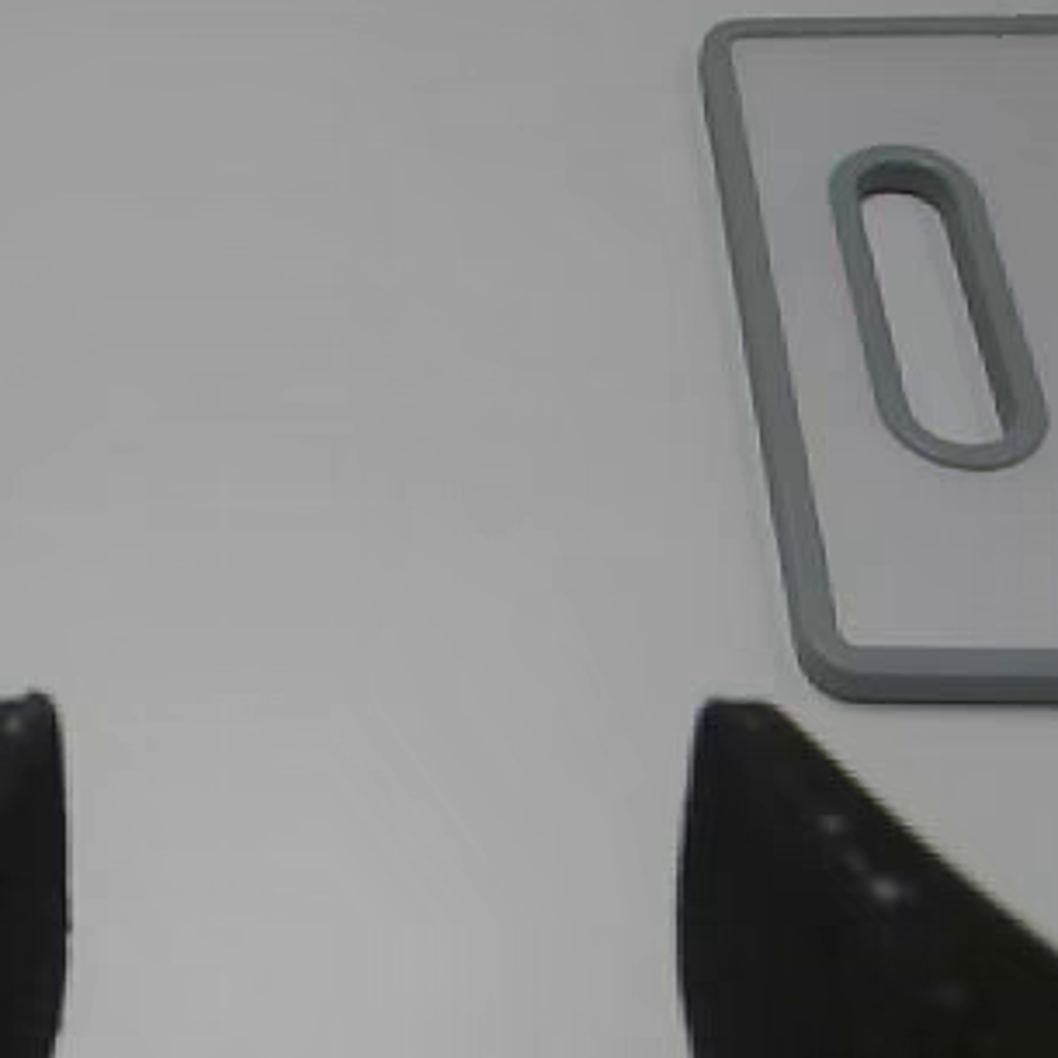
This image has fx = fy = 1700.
Set the gripper width for the grey handle at <896, 168>: how wide is it, in inches?
=> 1.6
Depth to the grey handle at <896, 168>, please. [inches]
=> 19.0
